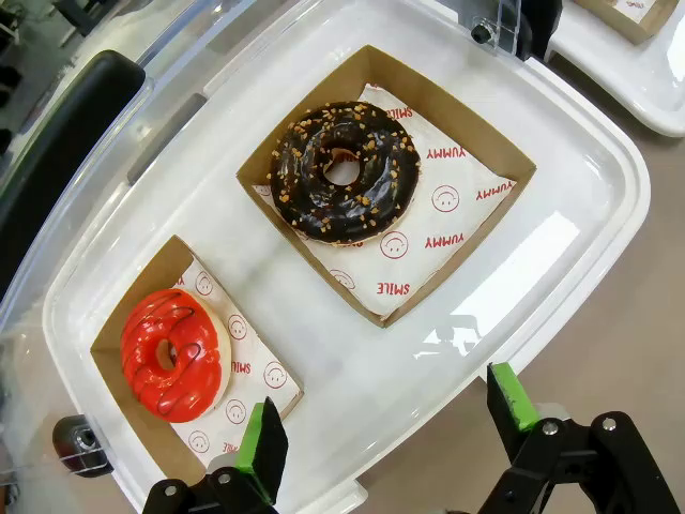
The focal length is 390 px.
Question: Is the cardboard box at (x=371, y=66) or the donut at (x=332, y=213) the larger object in real life?
Answer: the cardboard box

Question: Relative to the photo, should the donut at (x=332, y=213) be pushed down or up so it arrives at the white tray at (x=377, y=382)?
Answer: down

Question: What is the camera-frame offset (left/right, up/down, forward/back) of the cardboard box at (x=371, y=66) relative to the white tray at (x=377, y=382)? I need it in cm. A rough figure will do.
Answer: left by 0 cm / up by 21 cm / forward by 2 cm

